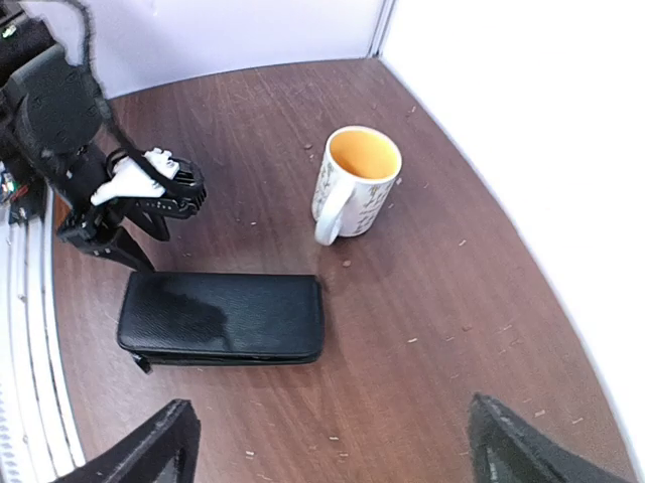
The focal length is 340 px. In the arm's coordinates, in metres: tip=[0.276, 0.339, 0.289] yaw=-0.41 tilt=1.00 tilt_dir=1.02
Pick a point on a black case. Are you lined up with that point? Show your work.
Black case: at (182, 319)
Going straight down, the gripper lands at: (279, 431)
Gap right in the image ~ -0.107 m
Gap up in the image ~ 0.105 m
Image right, in the arm's axes = (cos(yaw), sin(yaw)) = (cos(-0.41), sin(-0.41)) = (0.917, -0.399)
Image up, in the arm's axes = (-sin(yaw), cos(yaw)) = (0.399, 0.917)
Move = gap right * image right + gap up * image up = -0.107 * (0.917, -0.399) + 0.105 * (0.399, 0.917) = (-0.056, 0.139) m
Target = tip + move = (0.276, 0.339) + (-0.056, 0.139) = (0.220, 0.478) m
Length of the move = sqrt((-0.056)**2 + 0.139**2) = 0.150 m
Lined up (within 0.02 m)? 0.150 >= 0.02, so no
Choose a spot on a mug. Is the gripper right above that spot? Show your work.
Mug: at (361, 160)
Going straight down, the gripper lands at: (279, 431)
Gap right in the image ~ 0.081 m
Gap up in the image ~ 0.309 m
Image right, in the arm's axes = (cos(yaw), sin(yaw)) = (cos(-0.41), sin(-0.41)) = (0.917, -0.399)
Image up, in the arm's axes = (-sin(yaw), cos(yaw)) = (0.399, 0.917)
Move = gap right * image right + gap up * image up = 0.081 * (0.917, -0.399) + 0.309 * (0.399, 0.917) = (0.198, 0.251) m
Target = tip + move = (0.276, 0.339) + (0.198, 0.251) = (0.474, 0.590) m
Length of the move = sqrt(0.198**2 + 0.251**2) = 0.320 m
Lined up (within 0.02 m)? 0.320 >= 0.02, so no
